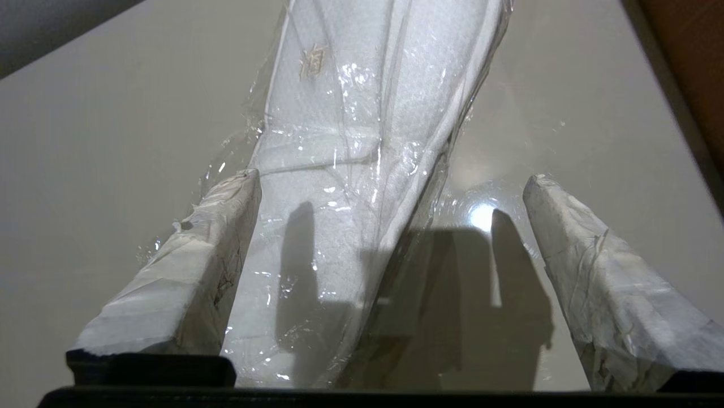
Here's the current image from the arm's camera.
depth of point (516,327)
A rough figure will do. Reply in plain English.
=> Point (516,327) appears at a camera distance of 17 cm.
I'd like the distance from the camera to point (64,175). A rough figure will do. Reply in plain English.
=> In camera coordinates, point (64,175) has a depth of 24 cm.
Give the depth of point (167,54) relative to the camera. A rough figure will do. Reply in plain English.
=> In camera coordinates, point (167,54) has a depth of 23 cm.
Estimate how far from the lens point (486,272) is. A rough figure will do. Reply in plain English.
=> Point (486,272) lies at roughly 17 cm from the camera.
